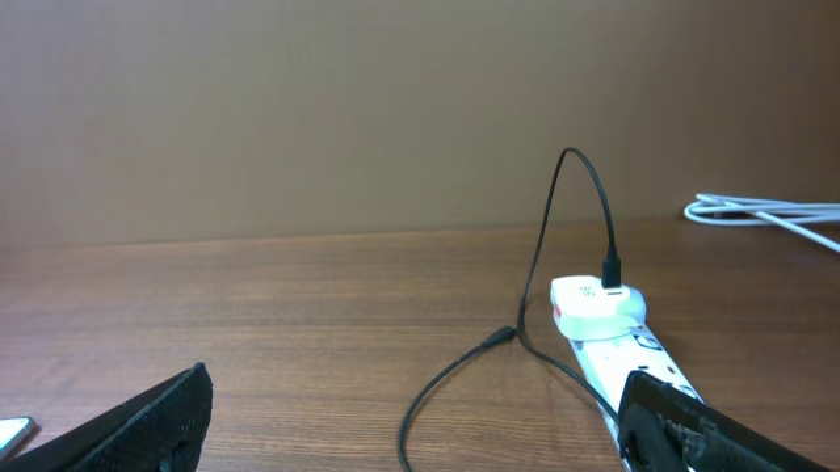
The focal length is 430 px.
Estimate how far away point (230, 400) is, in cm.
35.9
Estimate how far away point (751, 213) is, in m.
0.539
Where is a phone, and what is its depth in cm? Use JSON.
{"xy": [24, 428], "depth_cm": 34.4}
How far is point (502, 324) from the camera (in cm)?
41.6
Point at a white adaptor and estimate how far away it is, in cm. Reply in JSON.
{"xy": [599, 314], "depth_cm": 33.1}
